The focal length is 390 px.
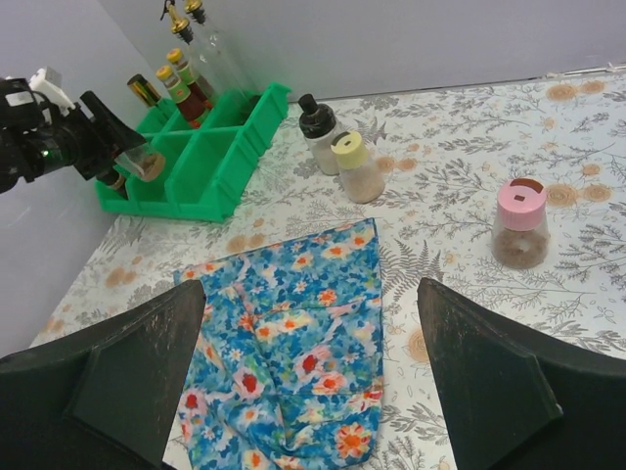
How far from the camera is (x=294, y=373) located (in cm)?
48.9

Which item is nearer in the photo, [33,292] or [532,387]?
[532,387]

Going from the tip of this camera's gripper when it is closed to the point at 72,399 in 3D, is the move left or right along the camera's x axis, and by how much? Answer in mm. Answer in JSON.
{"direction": "left", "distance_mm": 42}

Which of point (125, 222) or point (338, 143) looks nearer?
point (338, 143)

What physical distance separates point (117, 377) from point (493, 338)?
0.085 metres

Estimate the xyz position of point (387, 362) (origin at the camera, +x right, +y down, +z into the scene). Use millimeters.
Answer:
(90, 150, 465)

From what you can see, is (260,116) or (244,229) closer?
(244,229)

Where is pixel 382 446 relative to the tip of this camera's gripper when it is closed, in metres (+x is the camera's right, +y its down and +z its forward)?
(0.078, 0.207, 0.269)

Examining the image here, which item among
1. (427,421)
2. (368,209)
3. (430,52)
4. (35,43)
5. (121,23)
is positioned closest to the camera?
(427,421)

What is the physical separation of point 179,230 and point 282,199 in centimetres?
22.5

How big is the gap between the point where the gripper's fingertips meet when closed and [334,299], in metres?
0.392

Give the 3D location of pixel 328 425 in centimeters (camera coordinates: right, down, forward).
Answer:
(1.6, 20.7, 42.6)

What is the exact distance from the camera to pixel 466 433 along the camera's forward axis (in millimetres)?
103

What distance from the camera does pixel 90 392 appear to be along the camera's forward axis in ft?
0.240

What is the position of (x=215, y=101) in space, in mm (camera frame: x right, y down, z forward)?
(-217, -307, 851)

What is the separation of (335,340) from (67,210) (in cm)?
67.4

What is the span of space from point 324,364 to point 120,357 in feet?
1.365

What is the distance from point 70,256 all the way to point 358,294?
0.665m

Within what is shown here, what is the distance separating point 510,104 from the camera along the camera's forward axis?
0.615 m

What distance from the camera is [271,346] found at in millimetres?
527

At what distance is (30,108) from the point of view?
0.486 metres

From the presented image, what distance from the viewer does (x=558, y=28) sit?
0.579m

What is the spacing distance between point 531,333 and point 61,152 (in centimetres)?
60.3

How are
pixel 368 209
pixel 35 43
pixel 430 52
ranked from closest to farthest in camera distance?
pixel 368 209 → pixel 430 52 → pixel 35 43

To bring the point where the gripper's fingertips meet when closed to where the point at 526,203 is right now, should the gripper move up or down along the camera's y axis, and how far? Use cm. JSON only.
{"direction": "up", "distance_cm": 5.6}

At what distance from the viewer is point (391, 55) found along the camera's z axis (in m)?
0.707

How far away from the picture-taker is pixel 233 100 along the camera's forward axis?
838mm
